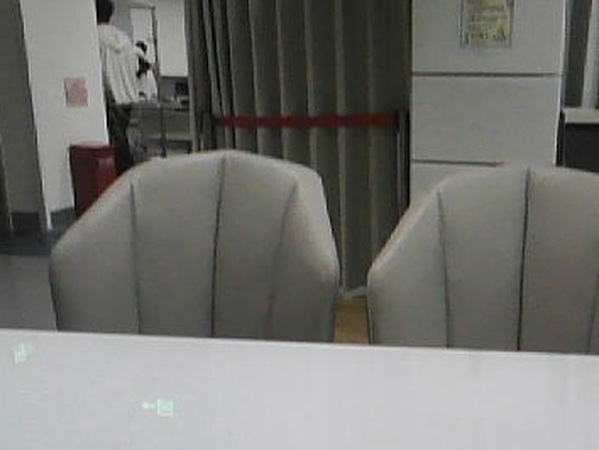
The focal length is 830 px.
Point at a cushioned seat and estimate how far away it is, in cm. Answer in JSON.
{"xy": [208, 244], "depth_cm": 144.2}
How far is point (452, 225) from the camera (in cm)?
134.5
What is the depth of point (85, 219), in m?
1.378
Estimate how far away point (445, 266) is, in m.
1.341
